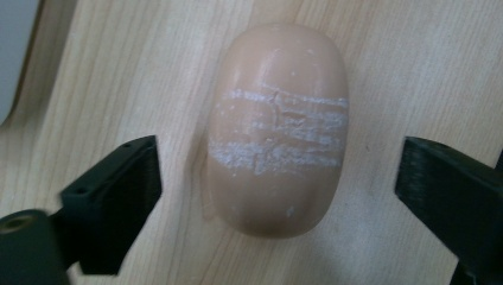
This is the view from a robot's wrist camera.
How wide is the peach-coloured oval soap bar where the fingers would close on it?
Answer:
I'd put it at 5 centimetres.
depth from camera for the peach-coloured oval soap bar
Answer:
The camera is 10 centimetres from the peach-coloured oval soap bar.
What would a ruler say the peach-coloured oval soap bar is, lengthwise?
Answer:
Roughly 9 centimetres at its longest.
